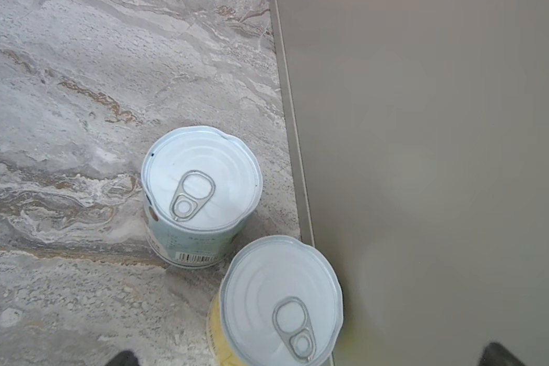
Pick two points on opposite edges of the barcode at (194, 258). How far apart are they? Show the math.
Actual size ~ 2.7 cm
Edge pixels: (175, 256), (215, 261)
Size in the image = sqrt((215 - 175)**2 + (261 - 256)**2) = 40 px
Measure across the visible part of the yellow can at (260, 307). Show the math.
Actual size ~ 7.2 cm
Edge pixels: (220, 288), (334, 342)
Size in the image = sqrt((334 - 220)**2 + (342 - 288)**2) = 126 px
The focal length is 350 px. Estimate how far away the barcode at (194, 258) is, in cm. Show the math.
Depth = focal length * actual size / size in the image = 350 * 2.7 / 40 = 23.6 cm
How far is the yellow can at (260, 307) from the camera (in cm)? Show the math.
Depth = focal length * actual size / size in the image = 350 * 7.2 / 126 = 20.0 cm
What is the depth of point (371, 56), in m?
0.220
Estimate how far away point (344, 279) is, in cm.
23.7
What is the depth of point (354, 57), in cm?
24.0
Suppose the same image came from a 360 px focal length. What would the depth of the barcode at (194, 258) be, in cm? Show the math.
Depth = focal length * actual size / size in the image = 360 * 2.7 / 40 = 24.3 cm
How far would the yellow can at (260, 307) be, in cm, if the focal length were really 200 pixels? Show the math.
Depth = focal length * actual size / size in the image = 200 * 7.2 / 126 = 11.4 cm
